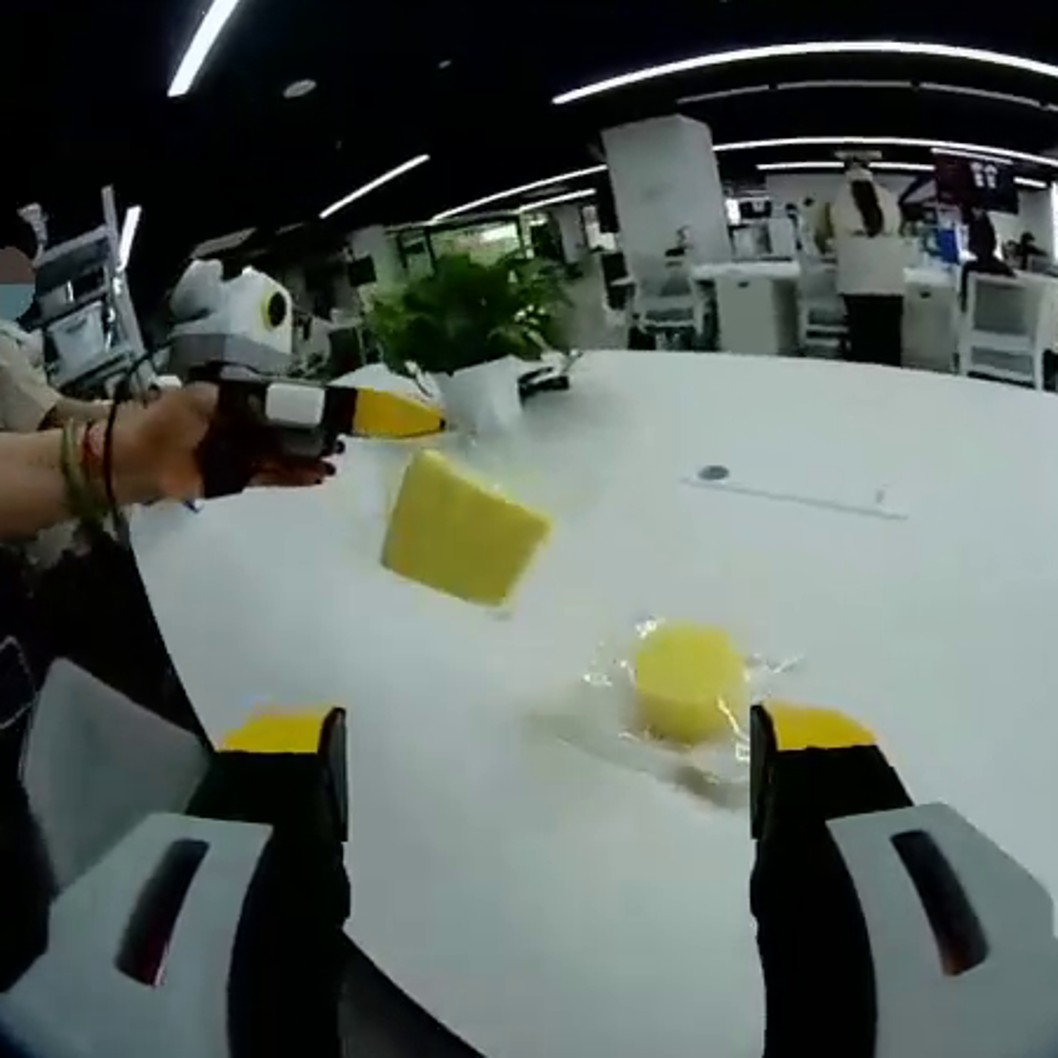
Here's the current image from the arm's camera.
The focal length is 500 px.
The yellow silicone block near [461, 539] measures 8 centimetres across.
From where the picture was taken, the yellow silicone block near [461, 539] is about 28 centimetres away.
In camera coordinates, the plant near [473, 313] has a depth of 77 centimetres.
